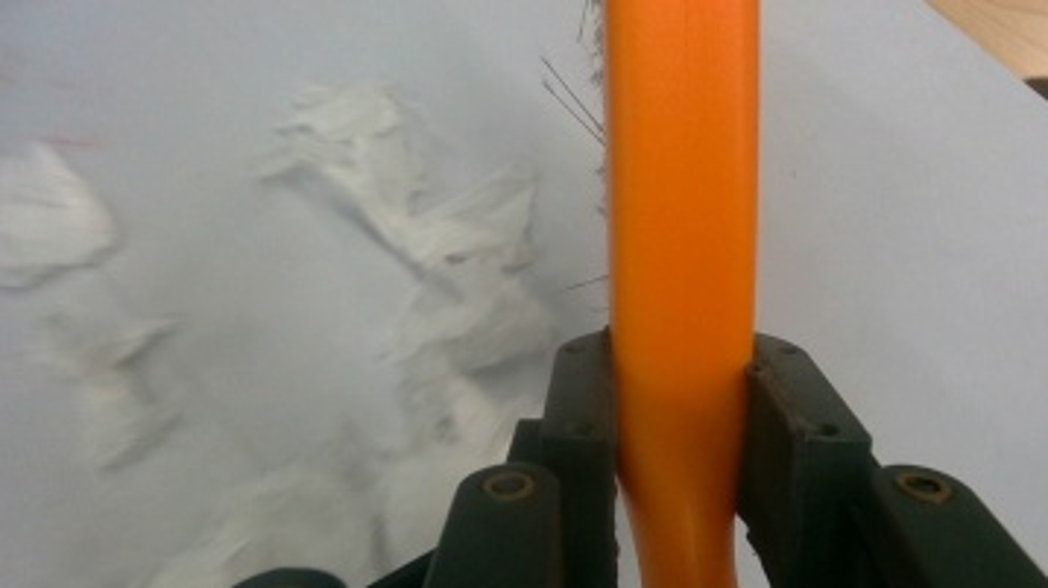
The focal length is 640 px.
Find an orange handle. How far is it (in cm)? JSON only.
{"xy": [683, 42], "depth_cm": 8.3}
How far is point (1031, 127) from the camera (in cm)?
24.1
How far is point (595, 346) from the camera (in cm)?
10.6
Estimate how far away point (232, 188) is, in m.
0.216
